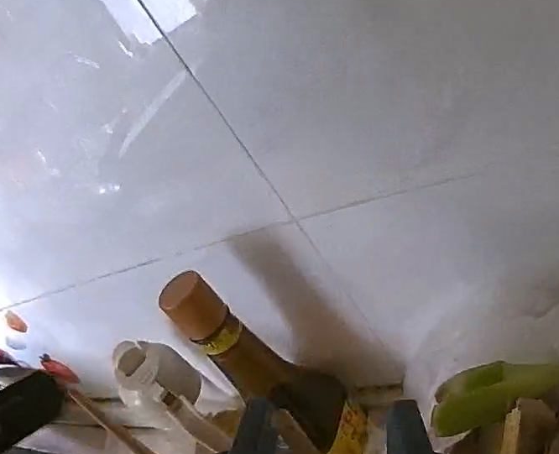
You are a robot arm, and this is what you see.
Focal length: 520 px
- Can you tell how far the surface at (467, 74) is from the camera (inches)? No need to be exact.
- 9 inches.
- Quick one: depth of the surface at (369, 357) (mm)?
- 390 millimetres.
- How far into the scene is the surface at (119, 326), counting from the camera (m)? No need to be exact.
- 0.47 metres.
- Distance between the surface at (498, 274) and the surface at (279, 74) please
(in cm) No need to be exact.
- 17 centimetres.
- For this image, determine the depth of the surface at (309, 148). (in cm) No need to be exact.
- 27 centimetres.
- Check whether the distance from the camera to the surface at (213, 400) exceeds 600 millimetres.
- No.
